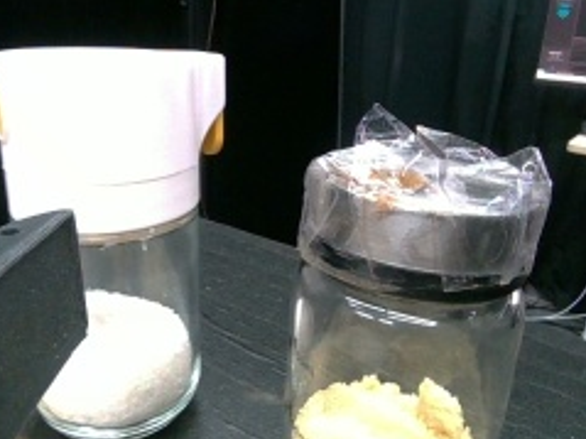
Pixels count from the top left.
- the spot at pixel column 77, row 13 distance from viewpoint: 3.9 ft
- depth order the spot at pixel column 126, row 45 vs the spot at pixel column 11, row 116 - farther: The spot at pixel column 126, row 45
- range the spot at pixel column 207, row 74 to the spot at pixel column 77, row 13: 3.9 ft
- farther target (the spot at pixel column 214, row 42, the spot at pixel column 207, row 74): The spot at pixel column 214, row 42
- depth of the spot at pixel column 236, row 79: 4.7 ft
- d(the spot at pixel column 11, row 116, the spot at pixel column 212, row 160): 4.7 ft
